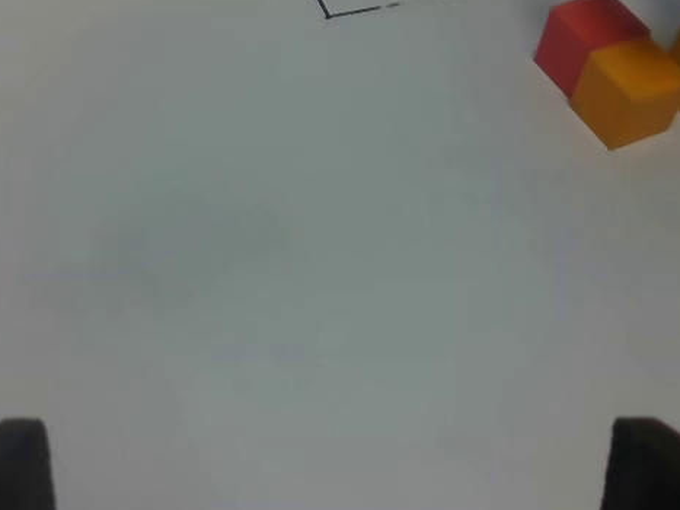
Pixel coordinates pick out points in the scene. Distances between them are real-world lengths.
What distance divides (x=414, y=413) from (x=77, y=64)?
0.28 m

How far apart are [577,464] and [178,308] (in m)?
0.19

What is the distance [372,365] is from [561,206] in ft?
0.45

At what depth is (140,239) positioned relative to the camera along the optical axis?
428mm

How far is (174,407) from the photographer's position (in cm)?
37.8

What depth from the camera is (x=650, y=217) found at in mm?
454

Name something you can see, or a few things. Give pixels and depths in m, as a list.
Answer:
- red block [586,37]: 0.475 m

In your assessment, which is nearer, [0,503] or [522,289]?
[0,503]

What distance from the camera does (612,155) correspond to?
0.48 metres

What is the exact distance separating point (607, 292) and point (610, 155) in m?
0.09

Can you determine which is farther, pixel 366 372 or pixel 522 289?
pixel 522 289

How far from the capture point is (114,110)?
0.48m

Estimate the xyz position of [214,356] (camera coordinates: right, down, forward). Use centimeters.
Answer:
(-5.6, 4.5, 39.3)

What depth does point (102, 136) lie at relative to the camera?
46.6cm

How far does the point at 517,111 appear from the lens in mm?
495

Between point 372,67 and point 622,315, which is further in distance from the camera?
point 372,67

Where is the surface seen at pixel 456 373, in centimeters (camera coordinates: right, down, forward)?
(5.2, 5.3, 39.5)

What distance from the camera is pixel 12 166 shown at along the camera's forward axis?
450mm
